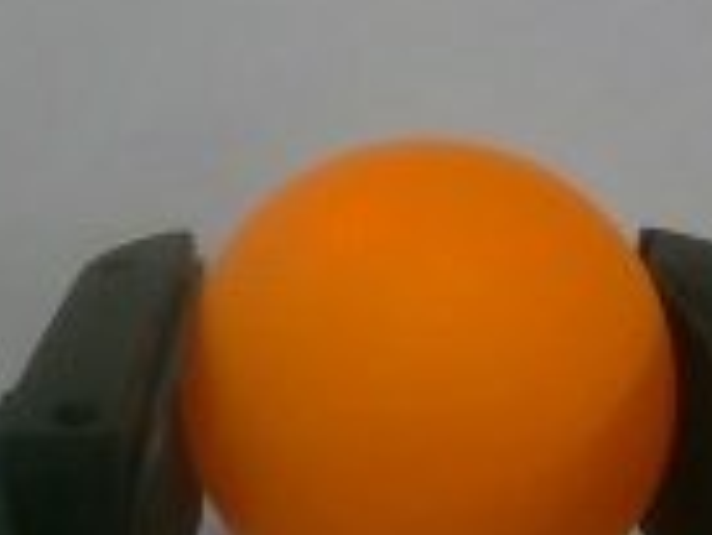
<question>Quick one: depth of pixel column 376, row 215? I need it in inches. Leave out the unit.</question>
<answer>2.8</answer>
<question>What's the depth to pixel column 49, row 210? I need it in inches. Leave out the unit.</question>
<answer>5.9</answer>
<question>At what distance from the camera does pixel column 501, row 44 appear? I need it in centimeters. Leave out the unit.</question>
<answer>17.8</answer>
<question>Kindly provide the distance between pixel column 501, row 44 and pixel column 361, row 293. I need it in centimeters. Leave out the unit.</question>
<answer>11.9</answer>
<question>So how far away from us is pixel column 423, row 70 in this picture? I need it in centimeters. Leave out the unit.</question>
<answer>17.3</answer>
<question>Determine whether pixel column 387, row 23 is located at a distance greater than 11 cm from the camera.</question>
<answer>Yep.</answer>
